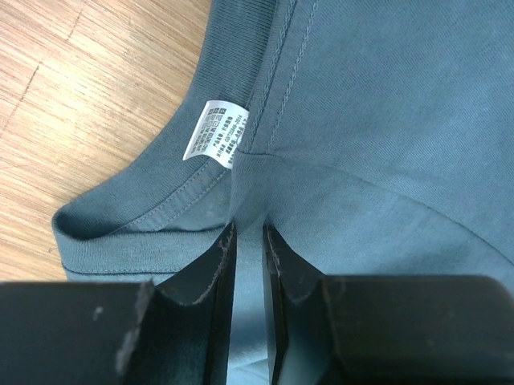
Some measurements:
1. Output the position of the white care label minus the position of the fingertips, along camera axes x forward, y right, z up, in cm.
-2.0, -1.1, 4.8
